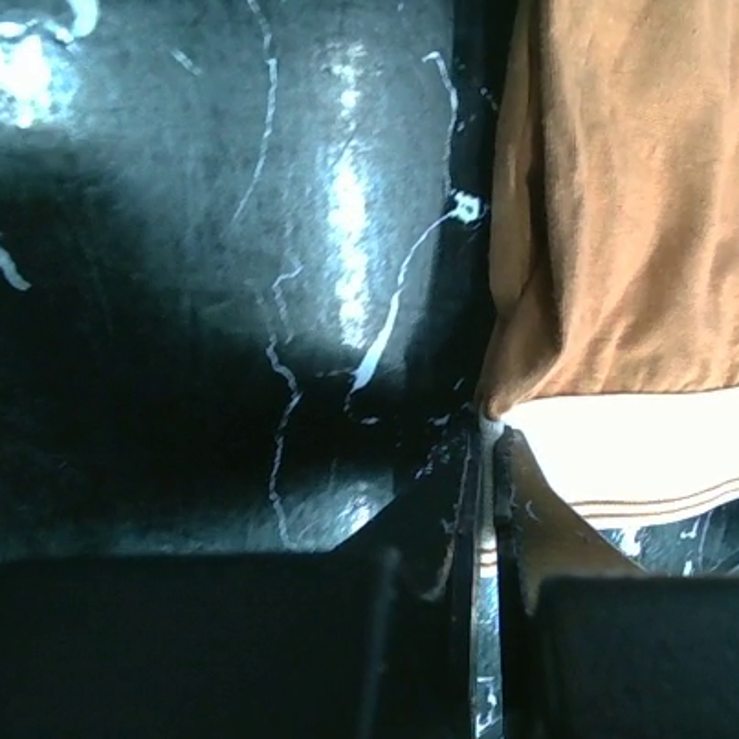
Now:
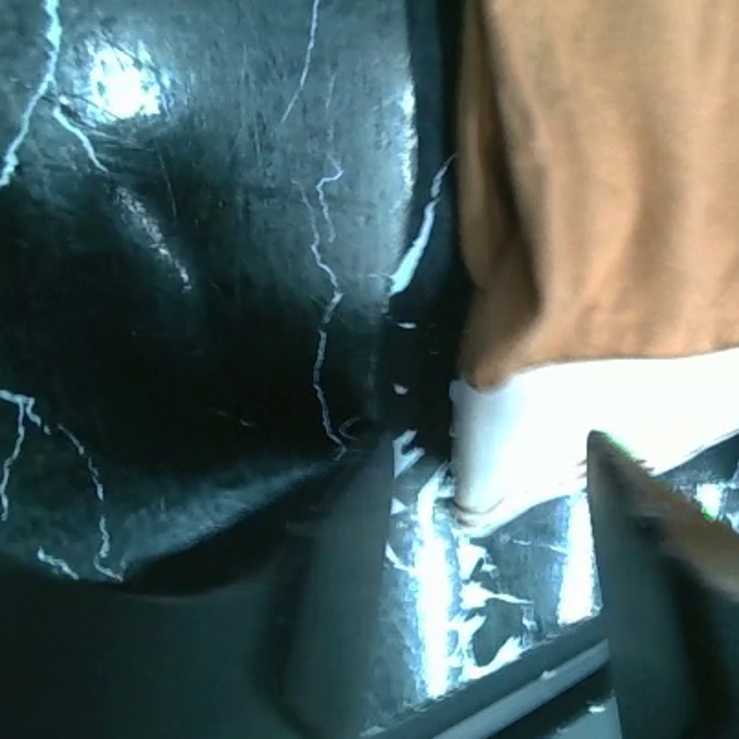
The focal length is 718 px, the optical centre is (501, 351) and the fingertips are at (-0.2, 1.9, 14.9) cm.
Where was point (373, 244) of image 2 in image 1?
[334, 341]
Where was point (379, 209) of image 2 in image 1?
[342, 304]
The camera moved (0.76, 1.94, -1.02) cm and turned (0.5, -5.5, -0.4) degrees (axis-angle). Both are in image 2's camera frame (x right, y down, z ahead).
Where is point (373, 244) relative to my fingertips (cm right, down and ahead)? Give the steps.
Match in image 1: (334, 341)
Lens distortion: small
Without the rotation = (334, 341) rotated by (-0.5, 5.5, 0.4) degrees = (405, 346)
Parallax in y = 346 − 244 = 102 px
Pixels from centre = 346 − 351 = -5 px
Depth = (focal length × move down − pixels from centre × move ahead) / parallax = (718 × 1.94 − (-5) × (-1.02)) / 102 = (1392.92 − 5.1) / 102 = 1387.82 / 102 = 13.6 cm
Right of the camera = (x − centre x) × depth / focal length = (373 − 501) × 13.6 / 718 = -2.4 cm
Down from the camera = (y − centre y) × depth / focal length = (244 − 351) × 13.6 / 718 = -2.0 cm
From the fingertips = (right, down, depth) − fingertips = (-2.4, -2.0, 13.6) − (-0.2, 1.9, 14.9) = (-2.2, -3.9, -1.3) cm
Would closing now pinch that exact spot? no
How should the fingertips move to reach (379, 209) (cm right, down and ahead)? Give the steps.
Match in image 1: (342, 304)
Lens distortion: small
Without the rotation = (342, 304) rotated by (-0.5, 5.5, 0.4) degrees = (413, 310)
Parallax in y = 310 − 209 = 101 px
Pixels from centre = 310 − 351 = -41 px
Depth = (focal length × move down − pixels from centre × move ahead) / parallax = (718 × 1.94 − (-41) × (-1.02)) / 101 = (1392.92 − 41.82) / 101 = 1351.1 / 101 = 13.4 cm
Right of the camera = (x − centre x) × depth / focal length = (379 − 501) × 13.4 / 718 = -2.3 cm
Down from the camera = (y − centre y) × depth / focal length = (209 − 351) × 13.4 / 718 = -2.7 cm
From the fingertips = (right, down, depth) − fingertips = (-2.3, -2.7, 13.4) − (-0.2, 1.9, 14.9) = (-2.1, -4.6, -1.5) cm
Would closing now pinch that exact spot? no
